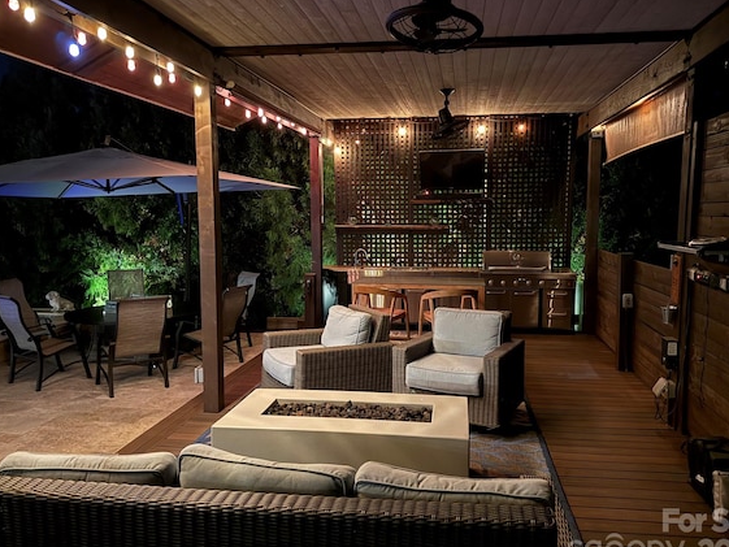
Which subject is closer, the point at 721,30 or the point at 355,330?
the point at 721,30

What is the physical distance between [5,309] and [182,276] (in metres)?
3.09

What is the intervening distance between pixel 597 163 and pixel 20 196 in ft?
22.1

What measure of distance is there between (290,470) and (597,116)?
19.7 feet

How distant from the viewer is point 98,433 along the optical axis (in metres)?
3.89

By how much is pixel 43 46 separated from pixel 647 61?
446 cm

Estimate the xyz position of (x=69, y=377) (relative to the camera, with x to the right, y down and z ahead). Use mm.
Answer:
(-2823, 996, 5296)

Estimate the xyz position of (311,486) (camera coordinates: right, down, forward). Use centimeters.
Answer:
(-16, 65, 166)

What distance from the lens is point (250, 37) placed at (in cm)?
379

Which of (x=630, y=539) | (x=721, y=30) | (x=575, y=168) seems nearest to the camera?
(x=630, y=539)

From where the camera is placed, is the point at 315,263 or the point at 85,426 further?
the point at 315,263

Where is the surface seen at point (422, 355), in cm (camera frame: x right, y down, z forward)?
(45, 63, 417)

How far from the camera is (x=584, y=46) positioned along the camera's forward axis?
4.00 metres

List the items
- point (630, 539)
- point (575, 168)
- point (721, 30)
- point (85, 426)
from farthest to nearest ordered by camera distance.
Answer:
point (575, 168)
point (85, 426)
point (721, 30)
point (630, 539)

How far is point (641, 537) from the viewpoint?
2.55 meters

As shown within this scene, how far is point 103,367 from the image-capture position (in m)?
5.70

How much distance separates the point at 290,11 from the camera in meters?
3.27

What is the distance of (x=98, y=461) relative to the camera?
1.77 m

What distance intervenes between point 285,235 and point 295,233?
13.5 inches

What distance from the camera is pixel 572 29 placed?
3621 mm

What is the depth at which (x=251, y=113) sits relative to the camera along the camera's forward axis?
226 inches

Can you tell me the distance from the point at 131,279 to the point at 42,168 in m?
1.66

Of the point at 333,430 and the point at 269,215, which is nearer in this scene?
the point at 333,430
